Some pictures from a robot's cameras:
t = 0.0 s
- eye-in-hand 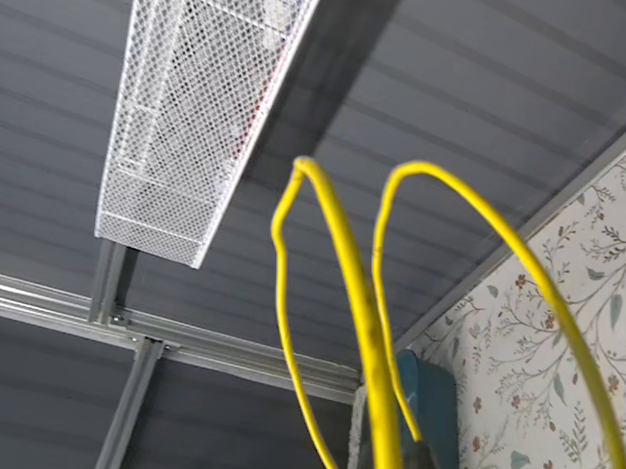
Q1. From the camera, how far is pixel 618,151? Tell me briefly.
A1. Close to 519 mm.

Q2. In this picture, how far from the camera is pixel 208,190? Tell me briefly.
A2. Roughly 500 mm from the viewpoint.

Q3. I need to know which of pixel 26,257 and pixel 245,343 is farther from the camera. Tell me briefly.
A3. Pixel 245,343.

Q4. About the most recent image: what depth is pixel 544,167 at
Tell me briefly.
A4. 597 mm from the camera.

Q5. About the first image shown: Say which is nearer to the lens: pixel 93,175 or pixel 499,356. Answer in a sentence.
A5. Pretty sure it's pixel 499,356.

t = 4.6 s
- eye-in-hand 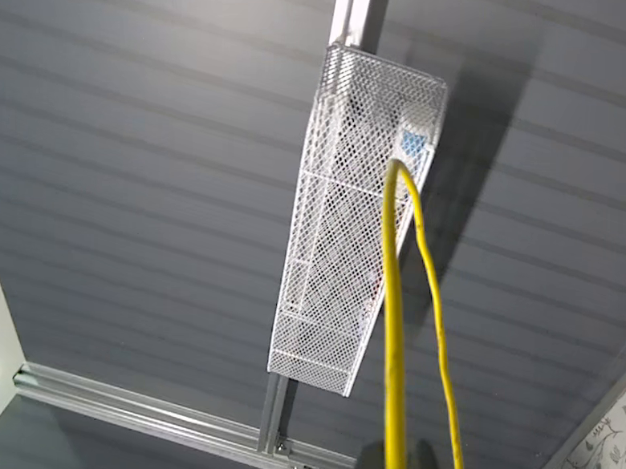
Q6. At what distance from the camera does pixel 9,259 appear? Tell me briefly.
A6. Roughly 927 mm.

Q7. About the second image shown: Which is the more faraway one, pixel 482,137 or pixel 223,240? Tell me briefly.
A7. Looks like pixel 223,240.

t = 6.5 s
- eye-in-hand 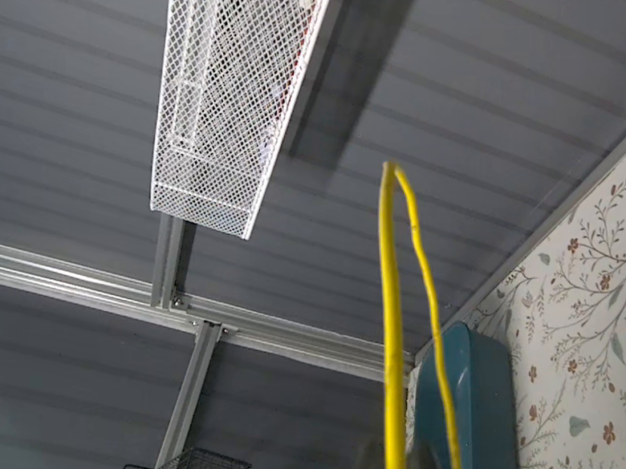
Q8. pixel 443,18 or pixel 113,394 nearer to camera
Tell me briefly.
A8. Closer: pixel 443,18

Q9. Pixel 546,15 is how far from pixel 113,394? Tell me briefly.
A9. Looks like 822 mm.

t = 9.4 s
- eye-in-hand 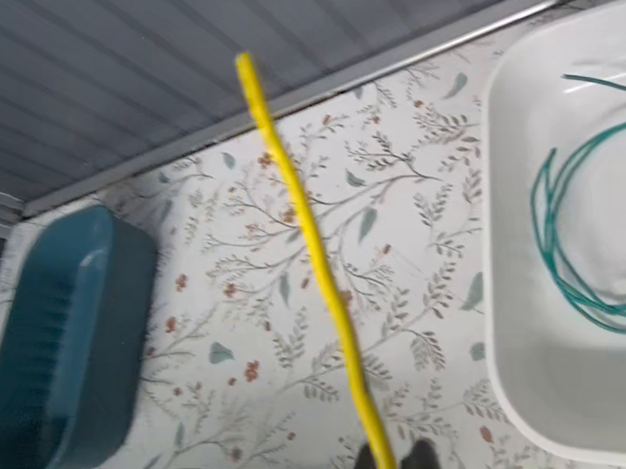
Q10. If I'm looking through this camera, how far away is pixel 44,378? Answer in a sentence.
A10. That's 667 mm.

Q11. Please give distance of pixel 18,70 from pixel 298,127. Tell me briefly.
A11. Close to 304 mm.

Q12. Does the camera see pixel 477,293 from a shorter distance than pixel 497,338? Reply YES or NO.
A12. NO

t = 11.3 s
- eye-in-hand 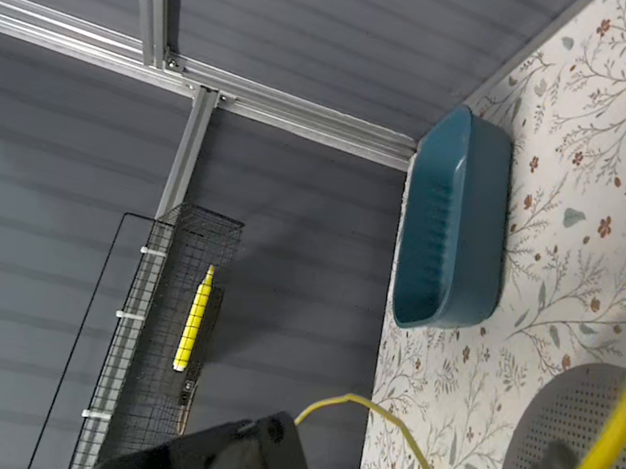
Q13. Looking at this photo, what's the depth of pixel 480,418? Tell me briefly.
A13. About 547 mm from the camera.

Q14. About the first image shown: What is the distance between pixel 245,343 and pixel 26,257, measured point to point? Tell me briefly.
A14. ~373 mm

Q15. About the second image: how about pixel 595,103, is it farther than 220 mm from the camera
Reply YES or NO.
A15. YES

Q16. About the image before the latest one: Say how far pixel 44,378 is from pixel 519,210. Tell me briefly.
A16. roughly 554 mm

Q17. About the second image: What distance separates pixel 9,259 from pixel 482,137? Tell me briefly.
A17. 750 mm or so.

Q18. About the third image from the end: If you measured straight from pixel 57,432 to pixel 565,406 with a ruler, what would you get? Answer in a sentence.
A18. It comes to 724 mm.

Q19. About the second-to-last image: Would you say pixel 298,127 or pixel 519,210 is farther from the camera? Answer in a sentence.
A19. That would be pixel 298,127.

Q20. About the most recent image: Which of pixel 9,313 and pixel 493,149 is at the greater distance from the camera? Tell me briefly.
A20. Pixel 9,313, I'd say.

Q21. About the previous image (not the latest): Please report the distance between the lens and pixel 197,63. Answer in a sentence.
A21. It's roughly 576 mm from the lens.

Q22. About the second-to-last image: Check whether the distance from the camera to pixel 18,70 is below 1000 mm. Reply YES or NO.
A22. YES

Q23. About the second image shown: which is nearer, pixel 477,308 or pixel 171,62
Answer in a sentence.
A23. Pixel 171,62 is closest.

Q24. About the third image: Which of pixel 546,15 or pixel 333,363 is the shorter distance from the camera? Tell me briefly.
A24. pixel 546,15

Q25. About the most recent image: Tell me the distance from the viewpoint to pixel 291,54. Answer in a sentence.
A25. It's roughly 833 mm from the lens.

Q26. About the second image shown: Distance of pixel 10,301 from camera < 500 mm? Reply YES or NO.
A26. NO

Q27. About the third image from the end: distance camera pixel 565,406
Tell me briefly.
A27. Maybe 539 mm.

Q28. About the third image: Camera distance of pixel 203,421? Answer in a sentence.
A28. I'd estimate 955 mm.

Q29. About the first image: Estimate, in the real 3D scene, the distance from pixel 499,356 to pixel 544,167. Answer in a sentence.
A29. They're about 214 mm apart.

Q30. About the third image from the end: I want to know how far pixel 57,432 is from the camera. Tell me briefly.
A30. Around 901 mm.

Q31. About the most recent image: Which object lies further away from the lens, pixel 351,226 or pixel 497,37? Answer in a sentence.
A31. Pixel 351,226 sits farther back.

